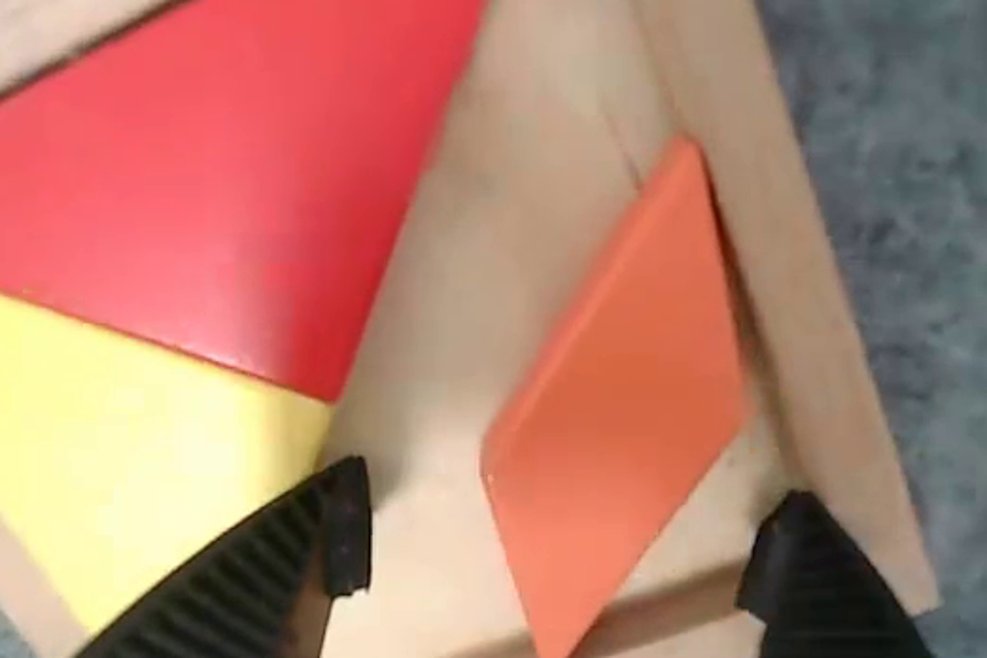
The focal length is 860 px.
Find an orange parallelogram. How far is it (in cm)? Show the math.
Pixel: (626, 401)
Edge pixels: (540, 355), (708, 467)
Span in pixels = sqrt((708 - 540)^2 + (467 - 355)^2) = 202 px
Actual span ≈ 2.6 cm
Distance = focal length * actual span / span in pixels = 860 * 2.6 / 202 = 11.1 cm
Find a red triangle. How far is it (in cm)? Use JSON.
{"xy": [190, 184], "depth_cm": 10.9}
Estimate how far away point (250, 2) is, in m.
0.100
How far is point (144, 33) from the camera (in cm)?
10.2
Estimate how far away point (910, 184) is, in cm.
10.2
